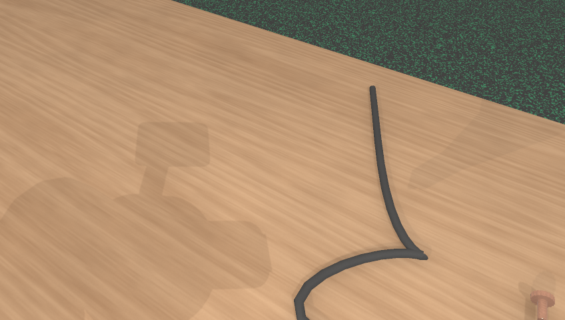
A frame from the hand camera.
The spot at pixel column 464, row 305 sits 229 millimetres from the camera.
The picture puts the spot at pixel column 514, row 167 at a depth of 312 millimetres.
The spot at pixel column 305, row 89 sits 384 millimetres from the camera.
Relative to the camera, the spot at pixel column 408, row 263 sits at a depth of 248 millimetres.
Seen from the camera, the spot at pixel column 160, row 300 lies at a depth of 229 millimetres.
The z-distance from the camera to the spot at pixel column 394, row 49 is 2063 millimetres.
